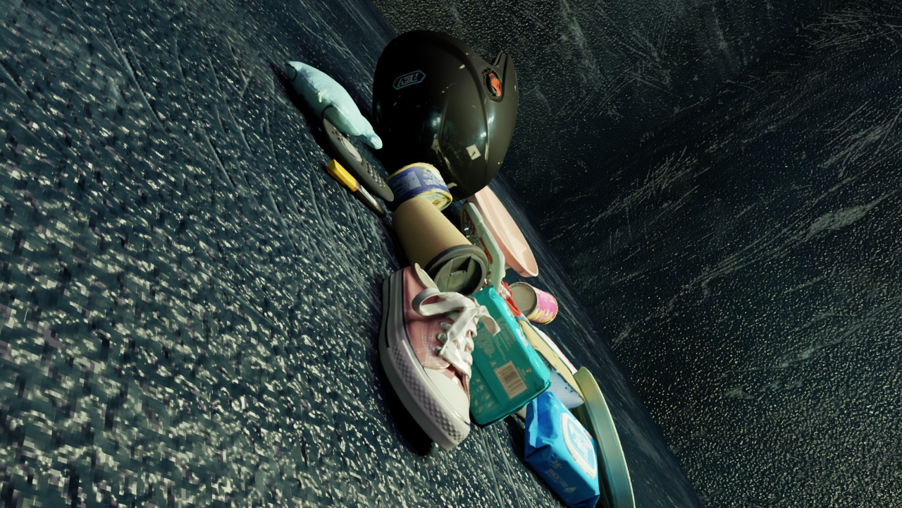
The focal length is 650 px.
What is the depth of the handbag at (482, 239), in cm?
134.4
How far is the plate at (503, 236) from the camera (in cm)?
125.9
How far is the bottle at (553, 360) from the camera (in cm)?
108.1
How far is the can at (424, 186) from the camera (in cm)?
95.7
